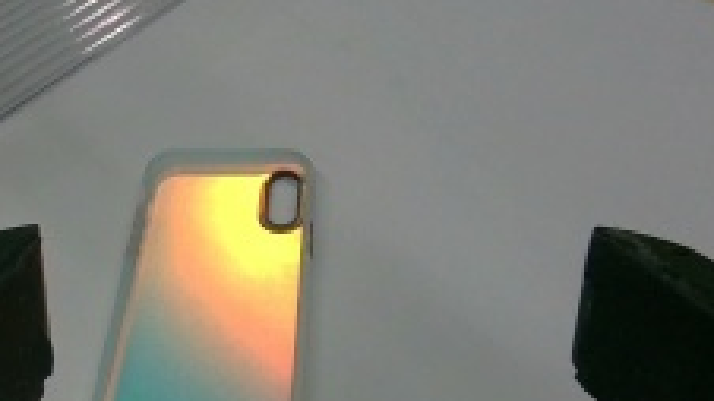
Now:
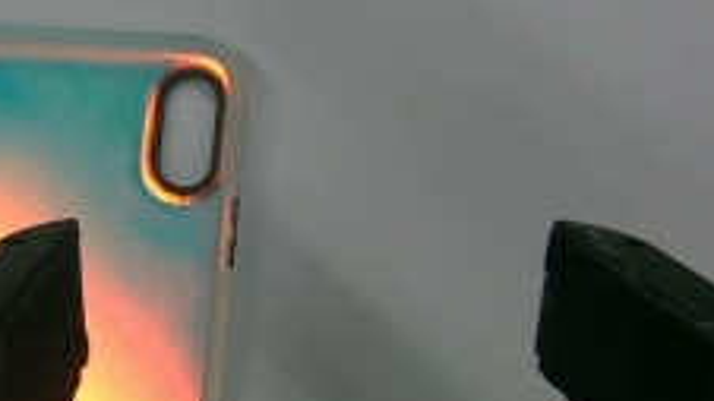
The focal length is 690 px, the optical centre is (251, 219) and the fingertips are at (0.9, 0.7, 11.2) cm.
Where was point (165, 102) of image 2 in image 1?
[270, 189]
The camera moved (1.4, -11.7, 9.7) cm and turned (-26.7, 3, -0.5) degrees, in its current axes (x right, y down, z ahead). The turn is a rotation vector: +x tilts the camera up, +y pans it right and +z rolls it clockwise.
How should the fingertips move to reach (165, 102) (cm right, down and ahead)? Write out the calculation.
Same point in image 1: (270, 189)
Lens distortion: small
With the camera's turn undone = (270, 189) rotated by (26.7, -3, 0.5) degrees = (235, -166)
Parallax in y = -166 - 102 = -268 px
Pixels from centre = -166 - 219 = -385 px
Depth = (focal length * move down - pixels from centre * move ahead) / parallax = (690 * (-11.7) - (-385) * 9.7) / (-268) = (-8073 - (-3734.5)) / (-268) = -4338.5 / (-268) = 16.2 cm
Right of the camera = (x - centre x) * depth / focal length = (165 - 251) * 16.2 / 690 = -2.0 cm
Down from the camera = (y - centre y) * depth / focal length = (102 - 219) * 16.2 / 690 = -2.7 cm
From the fingertips = (right, down, depth) - fingertips = (-2.0, -2.7, 16.2) - (0.9, 0.7, 11.2) = (-2.9, -3.4, 5.0) cm
If I closed now, would that point be between the fingertips? no
